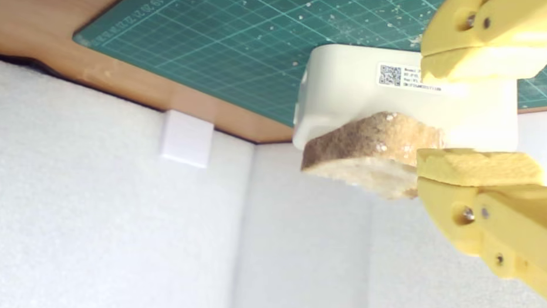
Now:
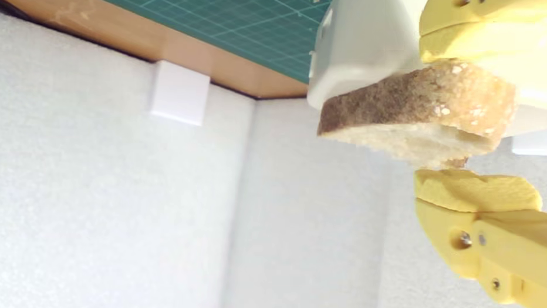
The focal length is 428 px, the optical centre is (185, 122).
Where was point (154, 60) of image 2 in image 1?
[164, 110]
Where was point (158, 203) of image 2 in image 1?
[168, 238]
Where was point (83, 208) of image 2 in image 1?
[102, 241]
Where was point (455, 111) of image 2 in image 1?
[390, 148]
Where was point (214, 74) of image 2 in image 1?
[217, 121]
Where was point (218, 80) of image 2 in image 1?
[221, 127]
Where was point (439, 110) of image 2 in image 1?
[379, 147]
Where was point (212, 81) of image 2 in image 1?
[216, 128]
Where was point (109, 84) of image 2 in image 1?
[126, 131]
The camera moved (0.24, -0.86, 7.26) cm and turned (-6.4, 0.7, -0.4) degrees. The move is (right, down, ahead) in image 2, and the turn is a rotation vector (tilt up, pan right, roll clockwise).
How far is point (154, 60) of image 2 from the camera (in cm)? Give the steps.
Same point in image 1: (164, 110)
Lens distortion: small
Corrected for the turn = (164, 110) rotated by (6.4, -0.7, 0.4) degrees = (159, 62)
Disparity in x = 159 - 154 = 5 px, too small to triangulate
Estimated depth ~ 53.9 cm
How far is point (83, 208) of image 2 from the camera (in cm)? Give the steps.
Same point in image 1: (102, 241)
Lens distortion: small
Corrected for the turn = (102, 241) rotated by (6.4, -0.7, 0.4) degrees = (98, 190)
Disparity in y = 190 - 208 = -18 px
Pixels from centre = 190 - 122 = 68 px
Depth = (focal length * move down - pixels from centre * move ahead) / disparity = (428 * (-0.86) - 68 * 7.26) / (-18) = (-368.08 - 493.68) / (-18) = -861.76 / (-18) = 47.9 cm
